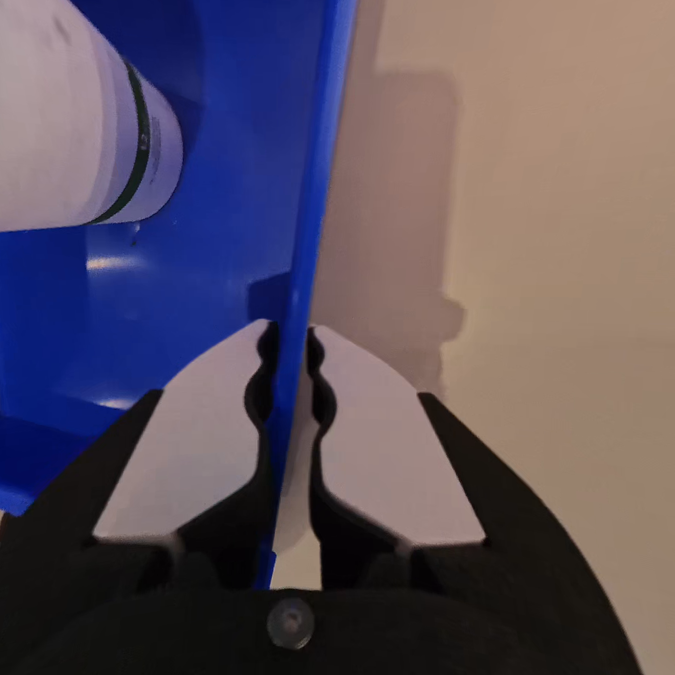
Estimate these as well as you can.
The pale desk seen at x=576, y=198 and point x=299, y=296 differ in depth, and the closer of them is point x=299, y=296.
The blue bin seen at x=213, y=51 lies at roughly 15.9 cm from the camera.
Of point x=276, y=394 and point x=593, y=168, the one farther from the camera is point x=593, y=168.
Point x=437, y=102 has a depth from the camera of 16.2 cm.
